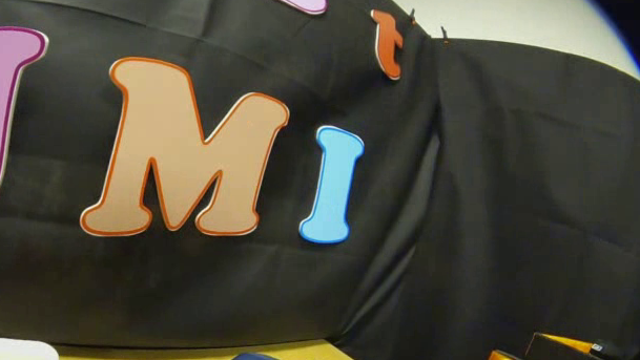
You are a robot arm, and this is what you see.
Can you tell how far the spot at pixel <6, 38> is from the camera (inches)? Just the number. 9.2
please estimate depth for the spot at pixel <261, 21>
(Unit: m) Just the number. 0.536
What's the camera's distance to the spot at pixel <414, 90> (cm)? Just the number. 88.4
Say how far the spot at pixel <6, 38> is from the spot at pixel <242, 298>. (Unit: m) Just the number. 0.659
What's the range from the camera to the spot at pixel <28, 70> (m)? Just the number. 0.306
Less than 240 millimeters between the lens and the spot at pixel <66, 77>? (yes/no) No
